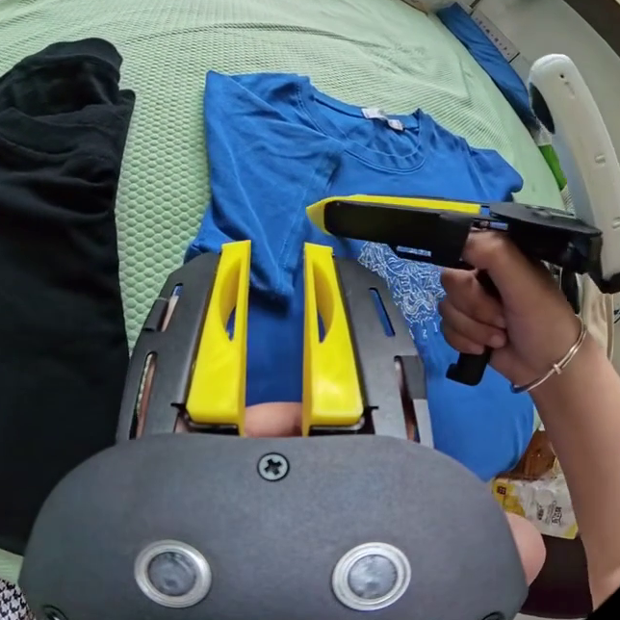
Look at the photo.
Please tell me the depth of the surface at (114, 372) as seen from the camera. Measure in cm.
about 14.9 cm
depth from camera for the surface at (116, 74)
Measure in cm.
about 13.9 cm
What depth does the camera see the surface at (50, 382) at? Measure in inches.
about 4.7 in
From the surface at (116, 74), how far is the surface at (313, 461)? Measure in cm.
about 30.6 cm
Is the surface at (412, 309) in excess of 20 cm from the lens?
yes
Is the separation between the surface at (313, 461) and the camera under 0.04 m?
no
